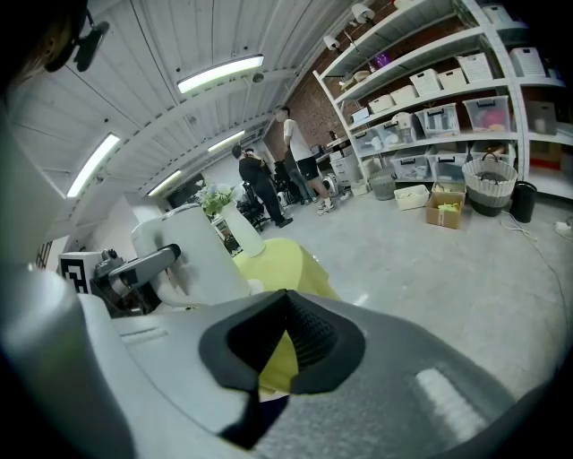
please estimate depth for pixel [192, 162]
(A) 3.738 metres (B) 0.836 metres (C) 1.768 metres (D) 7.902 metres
A
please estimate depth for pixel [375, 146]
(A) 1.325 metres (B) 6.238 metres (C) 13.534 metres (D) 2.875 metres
A
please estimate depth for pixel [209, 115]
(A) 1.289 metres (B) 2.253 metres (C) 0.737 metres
B
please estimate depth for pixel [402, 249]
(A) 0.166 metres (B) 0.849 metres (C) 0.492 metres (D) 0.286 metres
B
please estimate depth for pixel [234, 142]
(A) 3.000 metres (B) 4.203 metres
B
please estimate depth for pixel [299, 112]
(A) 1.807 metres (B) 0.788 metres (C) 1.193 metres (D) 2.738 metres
D
